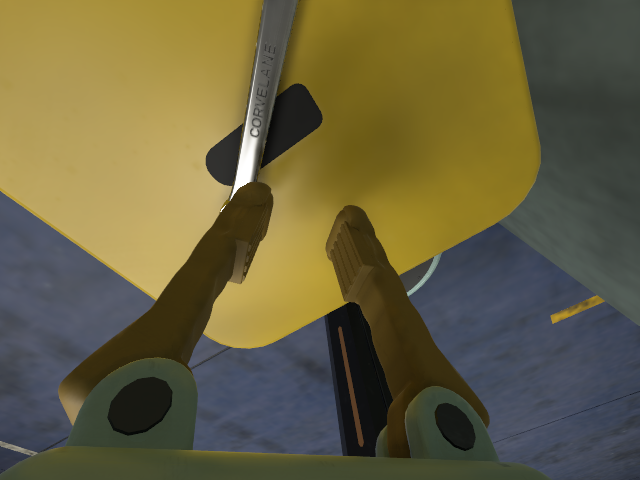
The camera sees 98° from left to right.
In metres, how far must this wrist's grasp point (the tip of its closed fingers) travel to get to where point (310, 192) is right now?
0.038

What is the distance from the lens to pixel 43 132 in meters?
0.139

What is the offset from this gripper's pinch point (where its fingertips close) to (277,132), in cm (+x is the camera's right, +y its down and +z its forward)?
(-1.4, -4.9, 1.3)

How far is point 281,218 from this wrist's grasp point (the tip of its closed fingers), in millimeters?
43

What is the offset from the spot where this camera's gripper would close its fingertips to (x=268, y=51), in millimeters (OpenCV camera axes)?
(-14, -76, -10)

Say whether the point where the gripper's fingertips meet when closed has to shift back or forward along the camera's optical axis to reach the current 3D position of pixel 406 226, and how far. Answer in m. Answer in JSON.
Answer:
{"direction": "forward", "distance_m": 0.051}

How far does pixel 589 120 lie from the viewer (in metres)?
0.390

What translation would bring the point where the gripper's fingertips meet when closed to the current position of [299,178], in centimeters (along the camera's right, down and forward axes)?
(-0.3, -2.7, 2.8)

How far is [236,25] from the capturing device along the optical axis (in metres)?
0.124

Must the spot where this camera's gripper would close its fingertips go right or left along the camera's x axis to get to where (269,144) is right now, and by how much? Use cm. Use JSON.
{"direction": "left", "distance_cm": 1.8}

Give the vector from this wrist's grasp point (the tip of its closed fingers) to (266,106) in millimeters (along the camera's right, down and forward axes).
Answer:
(-17, -57, 1)

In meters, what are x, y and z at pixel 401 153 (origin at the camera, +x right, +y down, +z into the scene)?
(0.047, -0.050, 0.160)

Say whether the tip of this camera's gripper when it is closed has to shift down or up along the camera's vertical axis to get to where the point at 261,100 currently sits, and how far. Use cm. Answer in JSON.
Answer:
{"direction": "up", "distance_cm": 5.9}

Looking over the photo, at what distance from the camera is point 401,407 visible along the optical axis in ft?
0.230

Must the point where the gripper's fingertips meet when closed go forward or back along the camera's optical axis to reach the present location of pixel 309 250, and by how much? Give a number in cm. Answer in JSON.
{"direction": "forward", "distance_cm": 5.5}

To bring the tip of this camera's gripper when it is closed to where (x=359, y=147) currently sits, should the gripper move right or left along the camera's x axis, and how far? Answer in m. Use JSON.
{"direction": "right", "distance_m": 0.032}

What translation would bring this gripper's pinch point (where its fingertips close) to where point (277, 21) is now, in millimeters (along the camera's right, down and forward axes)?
(-9, -86, -15)

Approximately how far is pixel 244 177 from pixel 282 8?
0.254 feet
